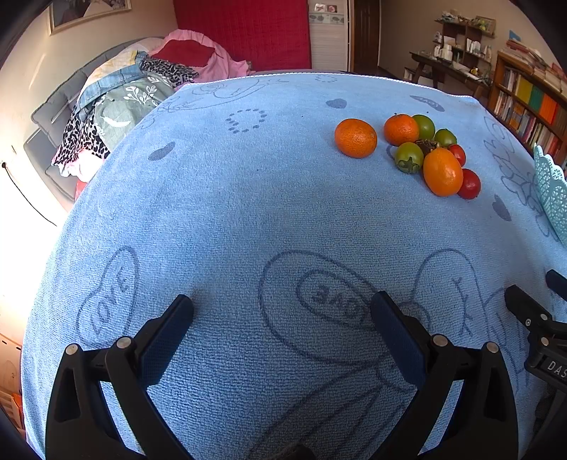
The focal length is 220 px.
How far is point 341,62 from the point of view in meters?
2.40

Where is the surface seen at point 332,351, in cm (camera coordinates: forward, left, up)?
(9.6, -2.6, -5.9)

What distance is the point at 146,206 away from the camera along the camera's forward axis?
0.518ft

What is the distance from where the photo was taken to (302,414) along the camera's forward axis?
7.7 cm

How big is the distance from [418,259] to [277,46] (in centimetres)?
311.2

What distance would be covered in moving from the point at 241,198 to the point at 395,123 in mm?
168

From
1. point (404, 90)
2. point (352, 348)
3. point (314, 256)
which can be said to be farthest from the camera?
point (404, 90)

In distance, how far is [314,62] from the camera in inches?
93.72

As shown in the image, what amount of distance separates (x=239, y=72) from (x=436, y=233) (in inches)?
81.49

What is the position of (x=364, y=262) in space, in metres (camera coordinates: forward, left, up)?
(0.124, -0.050, -0.018)

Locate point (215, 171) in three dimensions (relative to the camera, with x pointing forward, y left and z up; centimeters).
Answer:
(17.9, 5.7, 5.4)

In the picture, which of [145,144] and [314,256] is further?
[145,144]

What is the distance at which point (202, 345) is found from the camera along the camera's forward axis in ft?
0.32

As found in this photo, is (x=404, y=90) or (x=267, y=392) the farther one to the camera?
(x=404, y=90)

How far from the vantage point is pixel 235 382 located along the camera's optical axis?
8.7 cm

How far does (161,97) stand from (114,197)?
32.74 inches

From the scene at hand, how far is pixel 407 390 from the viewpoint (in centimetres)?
7.7

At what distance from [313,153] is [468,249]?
15.7 centimetres

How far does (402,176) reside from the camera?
16.7 centimetres

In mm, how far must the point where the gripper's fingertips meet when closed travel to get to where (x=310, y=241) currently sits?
35

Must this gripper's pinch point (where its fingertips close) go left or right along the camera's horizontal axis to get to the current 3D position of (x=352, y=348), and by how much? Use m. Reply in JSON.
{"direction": "right", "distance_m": 0.037}

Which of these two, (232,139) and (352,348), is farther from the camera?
(232,139)

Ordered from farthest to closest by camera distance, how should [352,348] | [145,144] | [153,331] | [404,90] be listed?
[404,90] > [145,144] > [352,348] > [153,331]

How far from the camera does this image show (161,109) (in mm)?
308

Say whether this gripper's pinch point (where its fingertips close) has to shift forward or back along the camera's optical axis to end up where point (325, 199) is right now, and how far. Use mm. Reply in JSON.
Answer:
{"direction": "forward", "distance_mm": 24}

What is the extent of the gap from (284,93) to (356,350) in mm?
335

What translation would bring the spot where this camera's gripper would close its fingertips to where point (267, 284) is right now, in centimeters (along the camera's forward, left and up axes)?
(-1.3, 0.7, 0.7)
